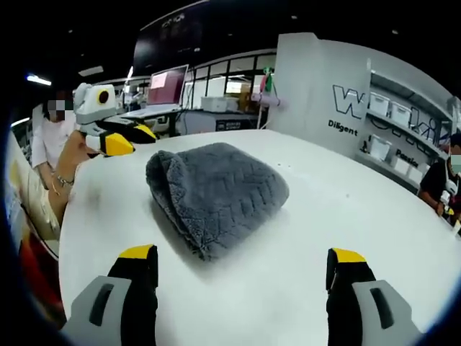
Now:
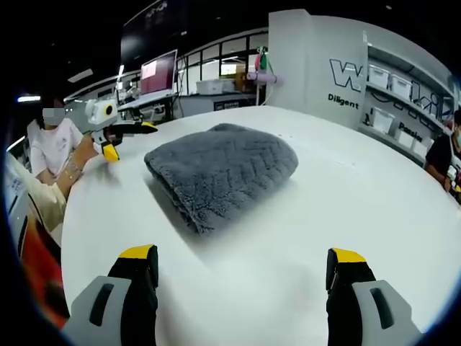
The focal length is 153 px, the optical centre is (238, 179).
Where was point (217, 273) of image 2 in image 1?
[211, 289]
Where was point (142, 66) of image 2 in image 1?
[152, 76]
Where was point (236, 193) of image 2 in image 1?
[233, 222]
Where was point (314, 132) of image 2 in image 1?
[310, 161]
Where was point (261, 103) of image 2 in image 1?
[262, 126]
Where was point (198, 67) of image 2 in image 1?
[205, 82]
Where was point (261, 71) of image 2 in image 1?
[266, 93]
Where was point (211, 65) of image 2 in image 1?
[217, 81]
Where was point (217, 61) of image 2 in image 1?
[224, 78]
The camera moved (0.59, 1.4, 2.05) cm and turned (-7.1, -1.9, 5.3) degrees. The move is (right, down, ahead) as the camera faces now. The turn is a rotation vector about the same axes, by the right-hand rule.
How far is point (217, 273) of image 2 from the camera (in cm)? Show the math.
In image 1: (211, 289)
Lens distortion: too large to triangulate
Depth by eye ≈ 12.3 cm
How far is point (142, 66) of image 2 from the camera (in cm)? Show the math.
In image 1: (152, 76)
Lens distortion: too large to triangulate
Depth by eye ≈ 61.9 cm
